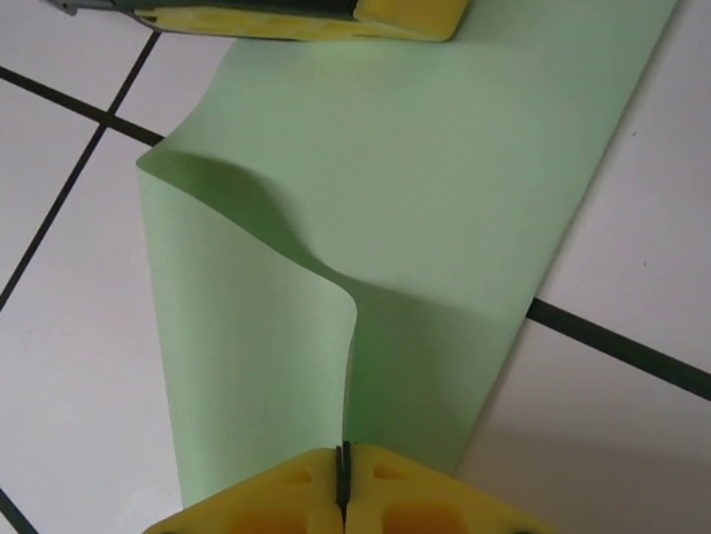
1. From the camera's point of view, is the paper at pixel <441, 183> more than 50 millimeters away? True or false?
True
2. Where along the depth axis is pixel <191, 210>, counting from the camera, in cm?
Somewhere near 12.8 centimeters.
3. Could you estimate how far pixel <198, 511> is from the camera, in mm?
It's 68 millimeters away.
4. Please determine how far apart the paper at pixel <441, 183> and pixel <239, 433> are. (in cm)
It's about 6.6 centimeters.
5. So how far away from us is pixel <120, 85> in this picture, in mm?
Roughly 157 millimeters.
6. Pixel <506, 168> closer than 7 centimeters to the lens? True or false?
False
